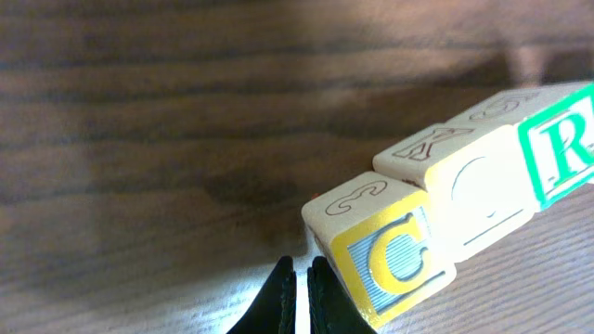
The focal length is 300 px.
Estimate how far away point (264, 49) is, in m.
0.09
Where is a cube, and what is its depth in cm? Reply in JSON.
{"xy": [368, 223], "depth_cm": 7.6}
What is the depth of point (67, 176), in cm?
8.5
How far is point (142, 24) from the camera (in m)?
0.08
